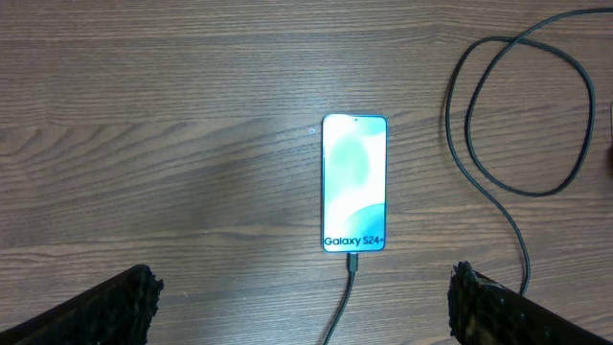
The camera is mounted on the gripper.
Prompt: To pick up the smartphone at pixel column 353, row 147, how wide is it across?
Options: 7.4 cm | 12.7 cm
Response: 7.4 cm

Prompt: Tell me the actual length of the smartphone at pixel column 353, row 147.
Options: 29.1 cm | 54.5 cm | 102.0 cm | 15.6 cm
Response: 15.6 cm

